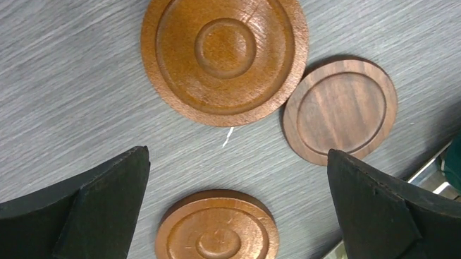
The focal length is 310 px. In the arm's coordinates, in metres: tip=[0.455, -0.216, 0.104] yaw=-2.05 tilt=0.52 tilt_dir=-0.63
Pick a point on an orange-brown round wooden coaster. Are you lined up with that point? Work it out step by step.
Orange-brown round wooden coaster: at (224, 34)
Spot straight below the gripper: (229, 107)
Error right in the picture ≈ -0.003 m
Error up in the picture ≈ 0.051 m
Picture right, in the arm's axes = (cos(yaw), sin(yaw)) = (cos(-2.05), sin(-2.05)) = (-0.461, -0.887)
Picture up, in the arm's axes = (-sin(yaw), cos(yaw)) = (0.887, -0.461)
Move = error right × picture right + error up × picture up = -0.003 × (-0.461, -0.887) + 0.051 × (0.887, -0.461) = (0.047, -0.021) m
Goal = tip + move = (0.455, -0.216) + (0.047, -0.021) = (0.502, -0.237) m
Distance to move = √(0.047² + (-0.021)²) = 0.051 m
Lined up (within 0.02 m)? 0.051 ≥ 0.02, so no
